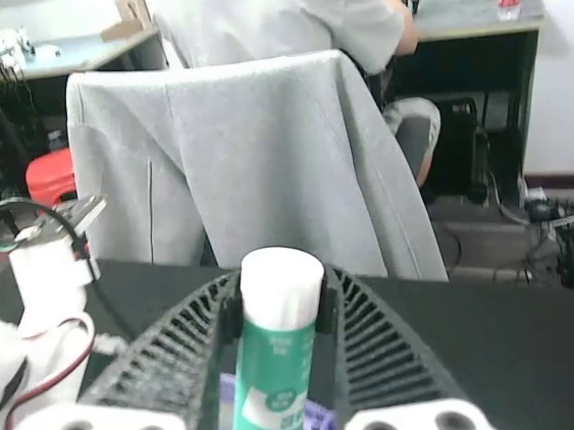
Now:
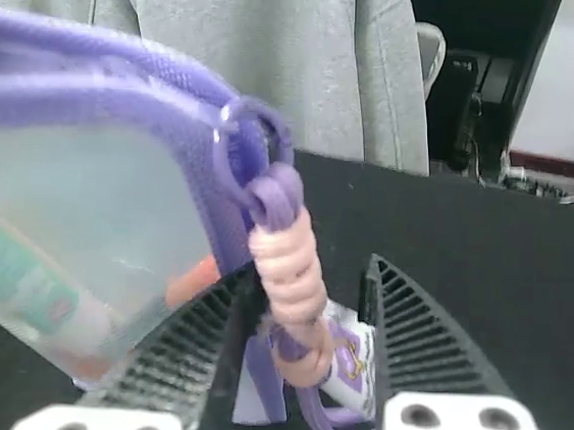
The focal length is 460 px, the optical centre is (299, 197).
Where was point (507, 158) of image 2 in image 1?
[523, 182]
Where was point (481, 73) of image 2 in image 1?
[481, 110]
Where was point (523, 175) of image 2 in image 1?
[542, 196]
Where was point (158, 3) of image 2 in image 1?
[203, 174]
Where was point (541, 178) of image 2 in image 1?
[561, 196]
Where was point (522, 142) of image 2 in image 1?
[534, 164]
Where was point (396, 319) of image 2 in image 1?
on the gripper
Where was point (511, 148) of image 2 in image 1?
[525, 172]
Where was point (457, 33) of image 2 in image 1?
[449, 82]
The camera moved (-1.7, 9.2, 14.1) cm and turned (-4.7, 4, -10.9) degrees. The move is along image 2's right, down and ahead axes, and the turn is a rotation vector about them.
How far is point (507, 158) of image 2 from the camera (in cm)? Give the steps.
Same point in image 1: (523, 182)
Lens distortion: small
Without the rotation = (523, 182) rotated by (4.7, -4, 10.9) degrees = (487, 184)
Parallax in y = 184 − 158 = 26 px
Pixels from centre = 184 − 197 = -13 px
Depth = (focal length × move down − pixels from centre × move ahead) ÷ parallax = (460 × 9.2 − (-13) × 14.1) ÷ 26 = (4232 − (-183.3)) ÷ 26 = 4415.3 ÷ 26 = 169.8 cm
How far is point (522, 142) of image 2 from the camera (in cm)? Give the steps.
Same point in image 1: (534, 164)
Lens distortion: small
Without the rotation = (534, 164) rotated by (4.7, -4, 10.9) degrees = (502, 169)
Parallax in y = 169 − 142 = 27 px
Pixels from centre = 169 − 197 = -28 px
Depth = (focal length × move down − pixels from centre × move ahead) ÷ parallax = (460 × 9.2 − (-28) × 14.1) ÷ 27 = (4232 − (-394.8)) ÷ 27 = 4626.8 ÷ 27 = 171.4 cm
